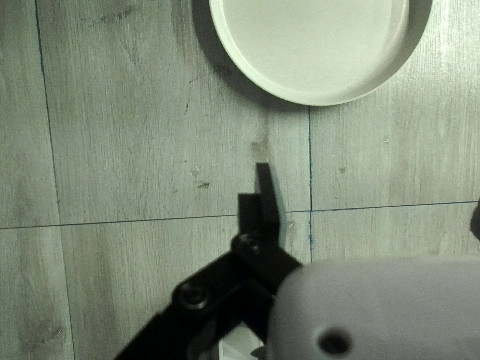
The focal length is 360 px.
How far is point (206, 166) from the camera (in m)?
0.436
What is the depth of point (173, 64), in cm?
41.9
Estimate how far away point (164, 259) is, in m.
0.449
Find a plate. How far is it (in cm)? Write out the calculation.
Location: (318, 49)
Edges: (227, 52), (411, 52)
Apparent span = 411 - 227 = 184 px
Actual span ≈ 21.2 cm
Distance = focal length × actual span / apparent span = 360 × 21.2 / 184 = 41.5 cm
